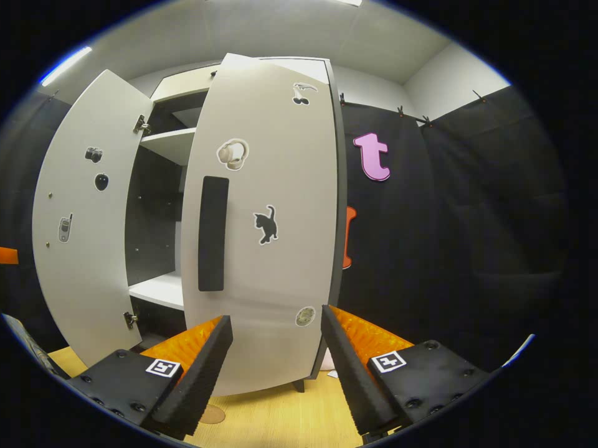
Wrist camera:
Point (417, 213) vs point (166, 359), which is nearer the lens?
point (166, 359)
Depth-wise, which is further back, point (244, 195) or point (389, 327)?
point (389, 327)
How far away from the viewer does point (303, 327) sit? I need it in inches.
12.6
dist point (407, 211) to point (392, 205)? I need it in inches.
3.9
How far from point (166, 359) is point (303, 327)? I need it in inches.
11.8
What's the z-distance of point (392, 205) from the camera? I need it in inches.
36.6
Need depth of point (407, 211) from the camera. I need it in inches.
36.7
